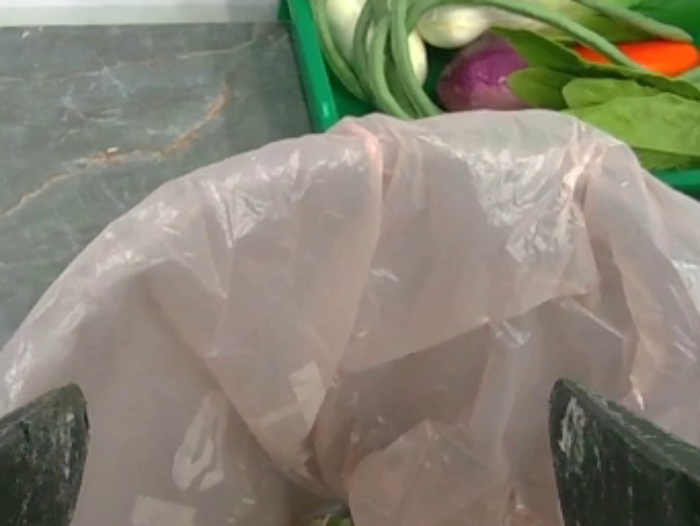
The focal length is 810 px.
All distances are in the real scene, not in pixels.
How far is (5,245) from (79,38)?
0.172 m

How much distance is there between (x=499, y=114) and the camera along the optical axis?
235 millimetres

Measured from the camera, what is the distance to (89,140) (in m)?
0.525

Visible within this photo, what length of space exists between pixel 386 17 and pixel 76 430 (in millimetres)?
421

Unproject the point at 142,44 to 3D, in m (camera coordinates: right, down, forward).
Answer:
(-0.147, -0.155, 0.574)

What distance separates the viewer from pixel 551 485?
1.035ft

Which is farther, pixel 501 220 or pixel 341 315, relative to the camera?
pixel 341 315

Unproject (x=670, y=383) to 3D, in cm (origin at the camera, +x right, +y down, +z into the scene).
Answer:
(9.5, 3.6, 24.0)

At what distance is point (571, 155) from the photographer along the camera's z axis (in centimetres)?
23.1

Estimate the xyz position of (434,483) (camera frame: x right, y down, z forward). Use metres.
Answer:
(0.035, 0.092, 0.333)

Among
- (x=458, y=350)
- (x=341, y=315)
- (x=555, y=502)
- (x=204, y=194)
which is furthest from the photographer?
(x=555, y=502)

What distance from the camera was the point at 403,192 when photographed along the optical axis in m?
0.230

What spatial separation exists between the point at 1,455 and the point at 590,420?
0.088 meters

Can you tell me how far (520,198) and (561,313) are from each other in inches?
1.98

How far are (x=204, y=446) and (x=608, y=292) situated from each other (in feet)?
0.480

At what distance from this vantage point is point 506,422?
30.0 centimetres

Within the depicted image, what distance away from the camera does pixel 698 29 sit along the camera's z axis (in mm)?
636

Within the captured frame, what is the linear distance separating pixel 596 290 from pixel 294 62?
0.399 m

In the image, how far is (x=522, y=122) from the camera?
0.231m

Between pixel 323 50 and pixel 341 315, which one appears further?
pixel 323 50

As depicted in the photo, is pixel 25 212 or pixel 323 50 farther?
pixel 323 50

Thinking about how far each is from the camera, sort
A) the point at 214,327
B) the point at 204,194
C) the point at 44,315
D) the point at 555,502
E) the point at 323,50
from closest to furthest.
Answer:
1. the point at 44,315
2. the point at 204,194
3. the point at 214,327
4. the point at 555,502
5. the point at 323,50

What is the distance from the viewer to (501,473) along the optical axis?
1.062ft
